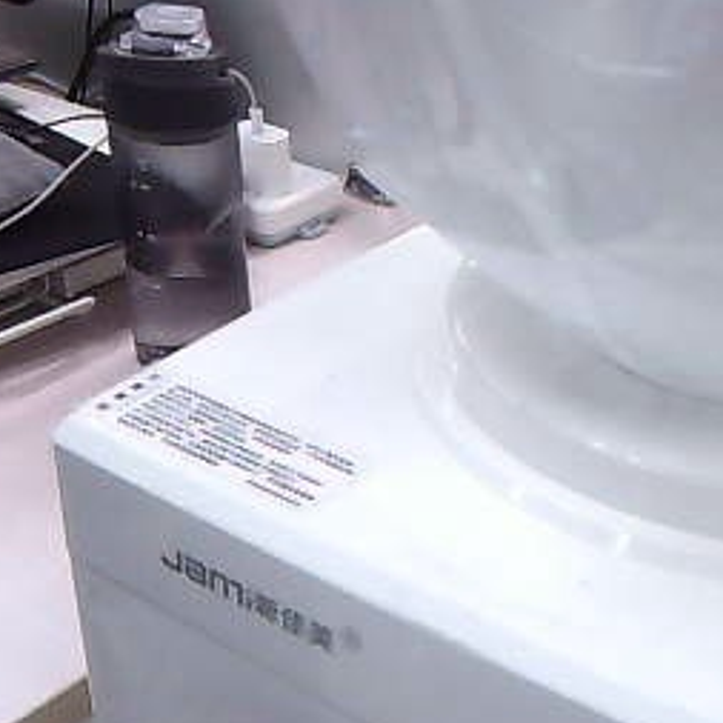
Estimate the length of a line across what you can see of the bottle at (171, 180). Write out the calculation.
True size: about 6.6 cm
Opposite edges: (119, 187), (241, 171)
Size in the image = sqrt((241 - 119)^2 + (187 - 171)^2) = 123 px
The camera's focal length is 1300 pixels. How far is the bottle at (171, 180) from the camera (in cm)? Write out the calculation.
Distance = focal length * true size / size in the image = 1300 * 6.6 / 123 = 69.8 cm
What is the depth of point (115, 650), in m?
0.38
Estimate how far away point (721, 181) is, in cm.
24.7
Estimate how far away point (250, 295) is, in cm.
78.3
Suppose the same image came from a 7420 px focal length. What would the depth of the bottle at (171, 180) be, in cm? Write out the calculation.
Distance = focal length * true size / size in the image = 7420 * 6.6 / 123 = 398.1 cm
